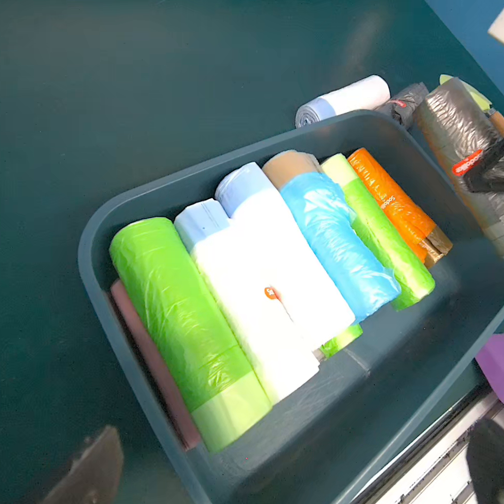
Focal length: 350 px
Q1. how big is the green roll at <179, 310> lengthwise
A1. 0.14 m

